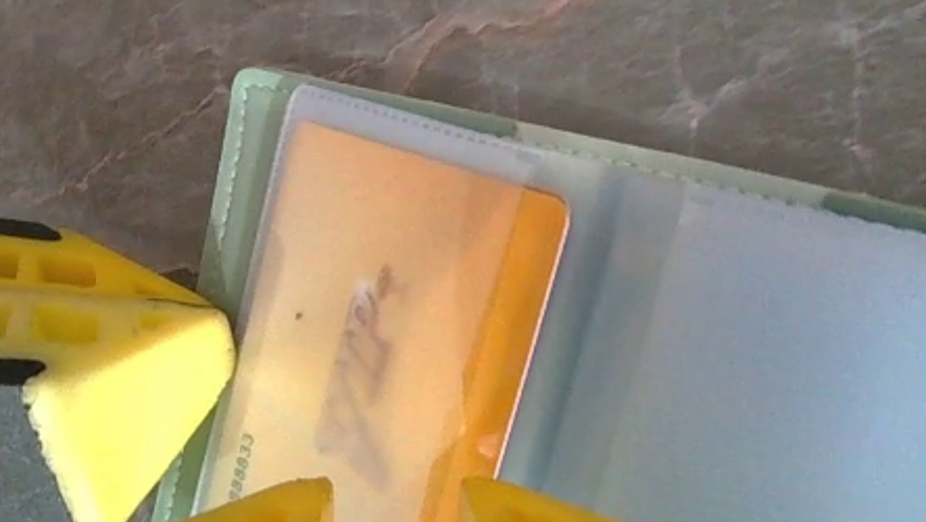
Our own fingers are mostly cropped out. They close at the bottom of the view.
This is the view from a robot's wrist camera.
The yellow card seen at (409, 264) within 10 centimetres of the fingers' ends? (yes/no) Yes
